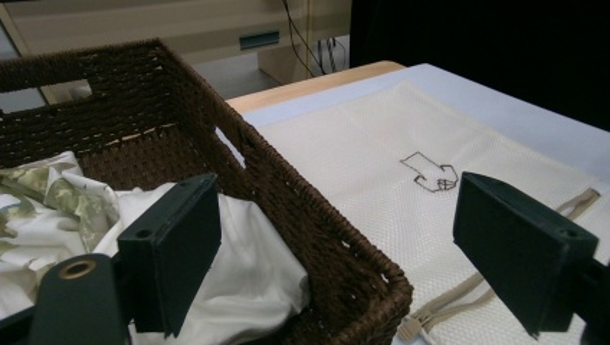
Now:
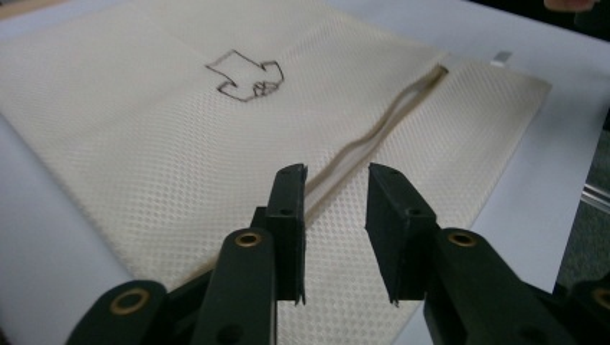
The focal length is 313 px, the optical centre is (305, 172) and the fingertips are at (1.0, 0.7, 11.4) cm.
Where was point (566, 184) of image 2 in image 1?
out of view
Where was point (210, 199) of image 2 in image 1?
[425, 254]
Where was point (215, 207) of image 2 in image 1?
[430, 261]
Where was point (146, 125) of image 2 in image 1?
[370, 197]
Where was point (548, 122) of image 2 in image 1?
out of view
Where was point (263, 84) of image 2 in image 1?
[444, 181]
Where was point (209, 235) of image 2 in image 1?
[430, 277]
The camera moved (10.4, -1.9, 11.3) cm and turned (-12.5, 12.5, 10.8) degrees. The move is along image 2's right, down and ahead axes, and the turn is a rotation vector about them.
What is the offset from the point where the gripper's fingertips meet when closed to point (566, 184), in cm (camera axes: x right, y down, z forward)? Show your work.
Match in image 1: out of view, so can't triangulate
Depth by eye ≈ 20.1 cm
Right of the camera = (x - centre x) * depth / focal length = (566 - 305) * 20.1 / 313 = 16.8 cm
Down from the camera = (y - centre y) * depth / focal length = (184 - 172) * 20.1 / 313 = 0.8 cm
Offset = (right, down, depth) - fingertips = (16.8, 0.8, 20.1) - (1.0, 0.7, 11.4) = (15.8, 0.1, 8.7) cm
Would the fingertips close on that exact spot? no
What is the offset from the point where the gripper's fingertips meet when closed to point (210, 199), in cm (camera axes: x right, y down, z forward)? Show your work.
Match in image 1: (425, 254)
Lens distortion: small
Without the rotation = (425, 254) rotated by (12.5, -12.5, -10.8) degrees = (356, 166)
Shift in x = 356 - 210 = 146 px
Pixels from centre = 356 - 305 = 51 px
Depth = (focal length * move right - pixels from centre * move ahead) / shift = (313 * 10.4 - 51 * 11.3) / 146 = (3255.2 - 576.3) / 146 = 2678.9 / 146 = 18.3 cm
Right of the camera = (x - centre x) * depth / focal length = (210 - 305) * 18.3 / 313 = -5.6 cm
Down from the camera = (y - centre y) * depth / focal length = (199 - 172) * 18.3 / 313 = 1.6 cm
Offset = (right, down, depth) - fingertips = (-5.6, 1.6, 18.3) - (1.0, 0.7, 11.4) = (-6.6, 0.9, 6.9) cm
Would the fingertips close on that exact spot? no
